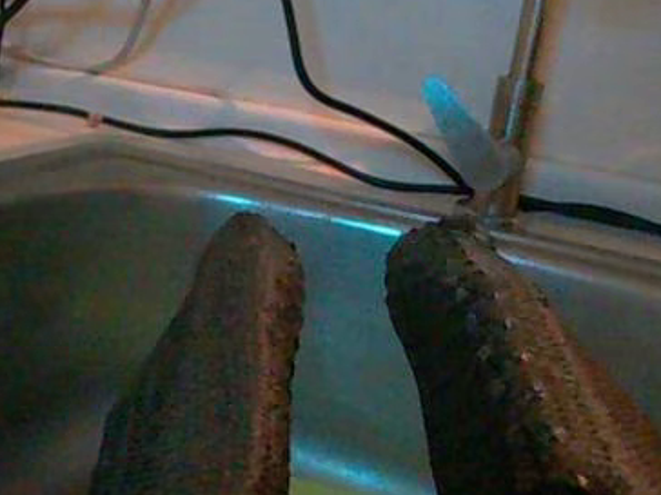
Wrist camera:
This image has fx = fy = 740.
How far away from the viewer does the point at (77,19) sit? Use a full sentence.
The range from the camera to the point at (77,19) is 53.7 cm.
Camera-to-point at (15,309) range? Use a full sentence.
Looking through the camera, the point at (15,309) is about 37.7 cm away.
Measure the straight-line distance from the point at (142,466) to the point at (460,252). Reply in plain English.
Straight-line distance, the point at (142,466) to the point at (460,252): 4.5 cm.
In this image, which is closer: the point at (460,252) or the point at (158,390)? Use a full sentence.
Between the point at (460,252) and the point at (158,390), the one that comes first in depth is the point at (158,390).
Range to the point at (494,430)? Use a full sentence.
The point at (494,430) is at a depth of 6.9 cm.
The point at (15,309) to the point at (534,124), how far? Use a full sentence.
The point at (15,309) and the point at (534,124) sit about 33.5 cm from each other.
